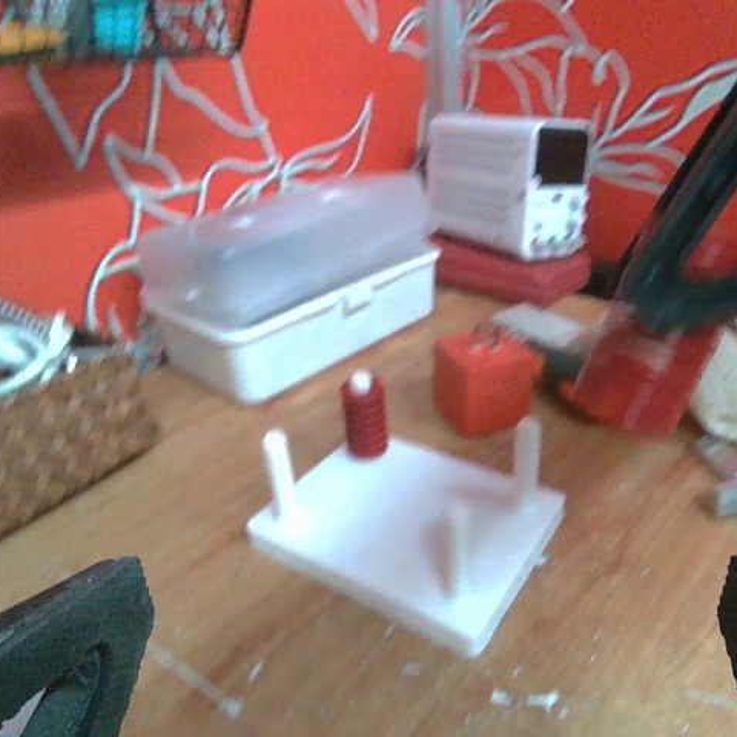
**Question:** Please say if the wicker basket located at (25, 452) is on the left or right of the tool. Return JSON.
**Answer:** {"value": "left"}

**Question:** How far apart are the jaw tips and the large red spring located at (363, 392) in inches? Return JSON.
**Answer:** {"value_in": 11.8}

